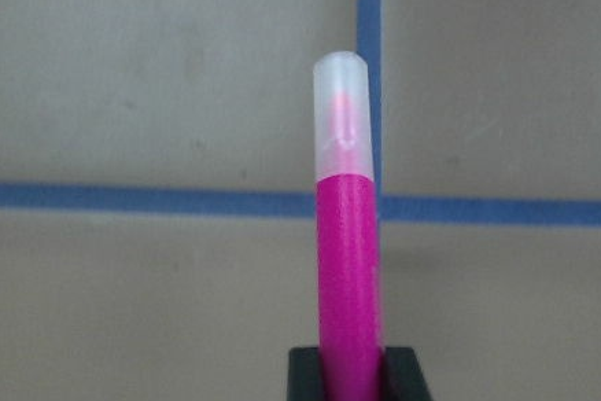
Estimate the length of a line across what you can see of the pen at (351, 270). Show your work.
Physical size ≈ 1.5 cm
Opposite edges: (319, 272), (378, 269)
Apparent size = sqrt((378 - 319)^2 + (272 - 269)^2) = 59 px
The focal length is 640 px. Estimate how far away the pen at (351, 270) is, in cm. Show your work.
Depth = focal length * physical size / apparent size = 640 * 1.5 / 59 = 16.3 cm
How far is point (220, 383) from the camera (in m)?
0.22
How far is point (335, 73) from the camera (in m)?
0.18
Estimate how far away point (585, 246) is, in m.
0.23
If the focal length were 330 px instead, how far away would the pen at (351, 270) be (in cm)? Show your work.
Depth = focal length * physical size / apparent size = 330 * 1.5 / 59 = 8.4 cm
